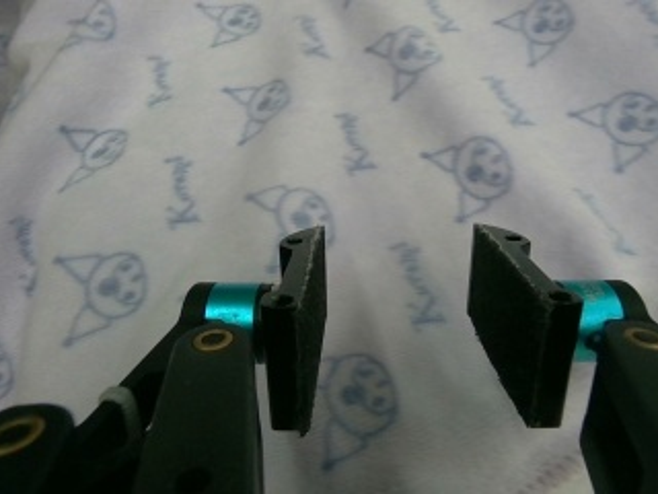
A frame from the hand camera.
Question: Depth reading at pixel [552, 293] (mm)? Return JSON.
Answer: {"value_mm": 73}

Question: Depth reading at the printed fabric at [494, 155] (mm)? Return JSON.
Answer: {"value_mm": 169}

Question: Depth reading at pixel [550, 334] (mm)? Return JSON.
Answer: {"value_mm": 71}

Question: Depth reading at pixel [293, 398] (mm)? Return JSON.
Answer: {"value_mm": 78}

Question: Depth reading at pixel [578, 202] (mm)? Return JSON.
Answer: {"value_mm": 159}

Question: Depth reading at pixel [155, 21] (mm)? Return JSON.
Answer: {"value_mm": 217}

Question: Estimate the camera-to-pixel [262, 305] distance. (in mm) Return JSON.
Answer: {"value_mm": 75}

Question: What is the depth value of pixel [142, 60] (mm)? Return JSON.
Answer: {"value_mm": 212}

